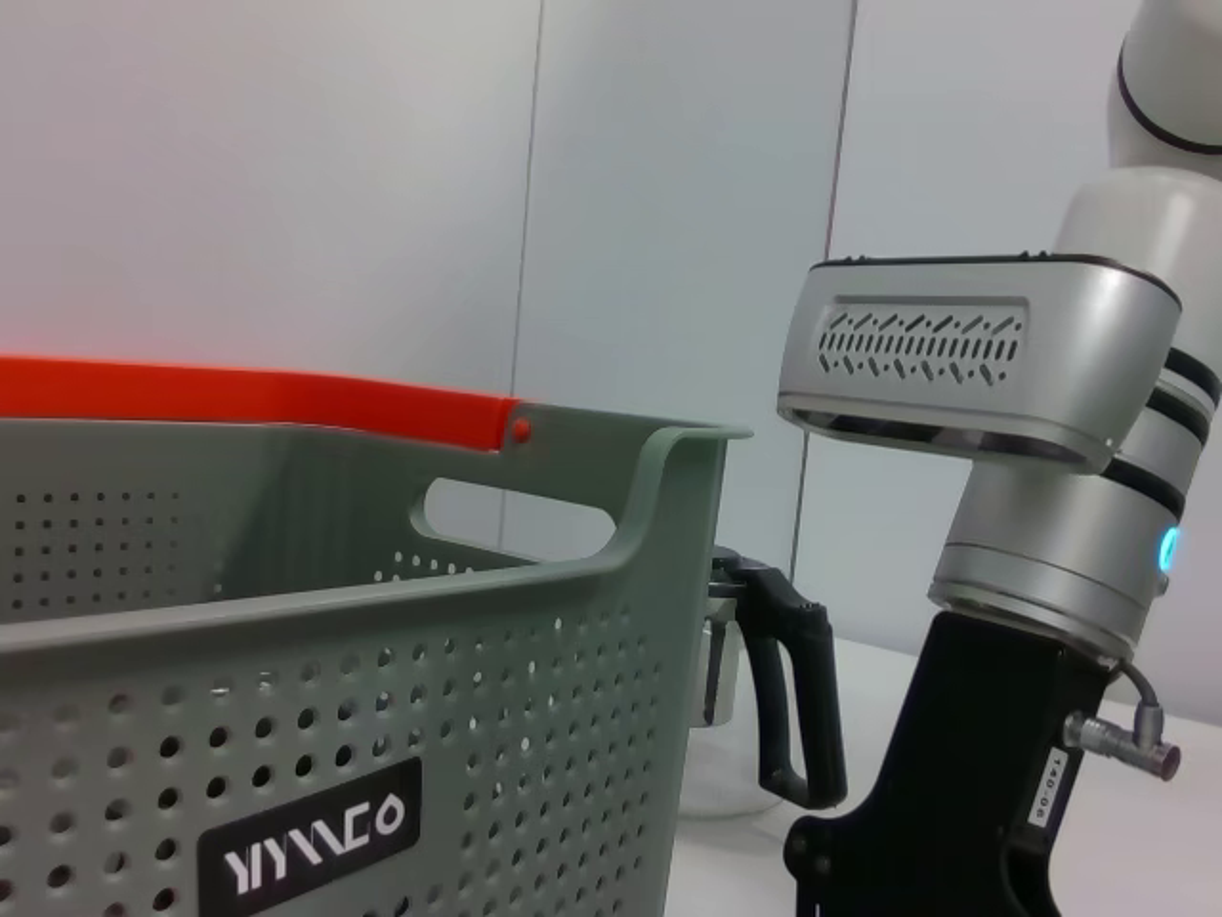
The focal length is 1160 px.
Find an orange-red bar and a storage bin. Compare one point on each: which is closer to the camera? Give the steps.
Orange-red bar: pixel (249, 392), depth ≈ 51.0 cm
Storage bin: pixel (380, 705), depth ≈ 26.4 cm
Compare the depths: 26.4 < 51.0
Closer to the camera: storage bin
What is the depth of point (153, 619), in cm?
21.5
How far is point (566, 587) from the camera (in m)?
0.310
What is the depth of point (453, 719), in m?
0.284
